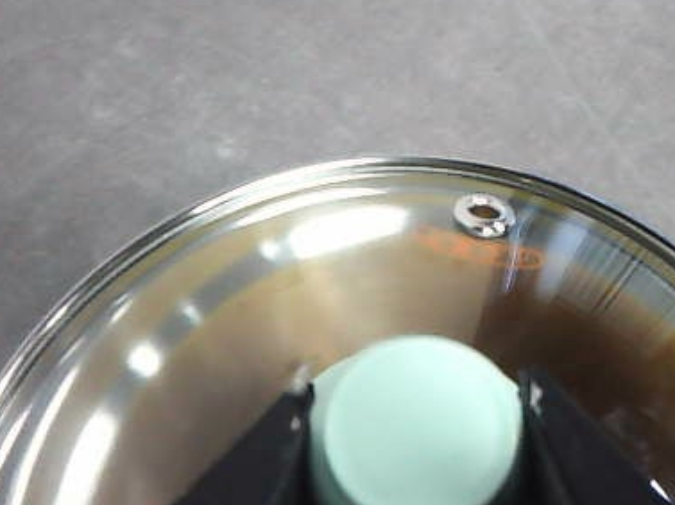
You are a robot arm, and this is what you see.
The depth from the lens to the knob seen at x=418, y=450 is 104 millimeters.
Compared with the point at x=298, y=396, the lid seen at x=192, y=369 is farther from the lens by 54 millimeters.
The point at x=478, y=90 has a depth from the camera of 395 millimeters.
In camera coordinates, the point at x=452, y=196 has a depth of 178 millimeters.
